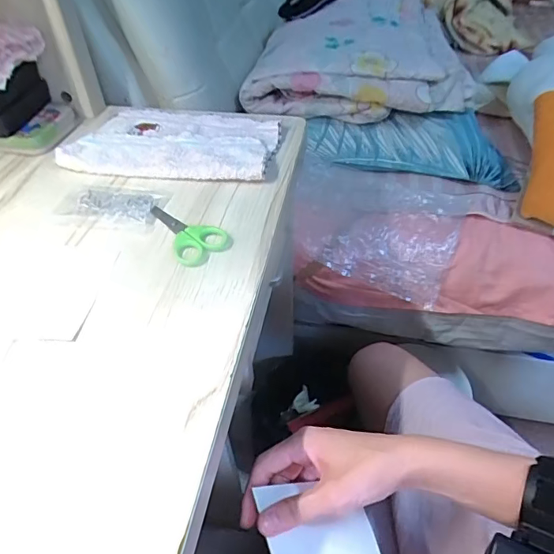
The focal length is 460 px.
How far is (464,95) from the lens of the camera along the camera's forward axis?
33.63 inches

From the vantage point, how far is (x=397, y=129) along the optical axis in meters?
0.838

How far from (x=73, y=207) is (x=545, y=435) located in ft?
3.705

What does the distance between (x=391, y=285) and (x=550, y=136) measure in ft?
1.213

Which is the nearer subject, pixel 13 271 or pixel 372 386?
pixel 13 271

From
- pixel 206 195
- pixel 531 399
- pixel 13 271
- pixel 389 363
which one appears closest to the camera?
pixel 13 271

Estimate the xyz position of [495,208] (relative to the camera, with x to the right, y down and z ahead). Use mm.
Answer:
(367, -114, 774)

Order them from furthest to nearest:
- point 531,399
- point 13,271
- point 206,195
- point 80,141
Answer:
point 531,399
point 80,141
point 206,195
point 13,271

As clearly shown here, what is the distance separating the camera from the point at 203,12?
78.0cm

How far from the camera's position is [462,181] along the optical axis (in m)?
0.816

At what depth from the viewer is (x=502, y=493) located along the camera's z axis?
0.320 m

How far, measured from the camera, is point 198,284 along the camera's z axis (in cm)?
38.0

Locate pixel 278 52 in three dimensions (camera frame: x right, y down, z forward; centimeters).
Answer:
(0.3, -39.0, 80.2)

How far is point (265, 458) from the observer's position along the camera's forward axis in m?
0.375

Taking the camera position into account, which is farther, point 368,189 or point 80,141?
point 368,189

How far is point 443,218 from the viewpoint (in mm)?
748

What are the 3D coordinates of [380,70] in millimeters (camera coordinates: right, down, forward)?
(179, -357, 799)

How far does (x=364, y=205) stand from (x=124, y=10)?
1.489ft

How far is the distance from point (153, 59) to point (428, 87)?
472 millimetres

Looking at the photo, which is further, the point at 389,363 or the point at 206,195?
the point at 389,363

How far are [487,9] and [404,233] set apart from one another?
3.840 ft

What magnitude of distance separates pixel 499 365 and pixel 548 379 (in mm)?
103

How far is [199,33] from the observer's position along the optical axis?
78.7 centimetres
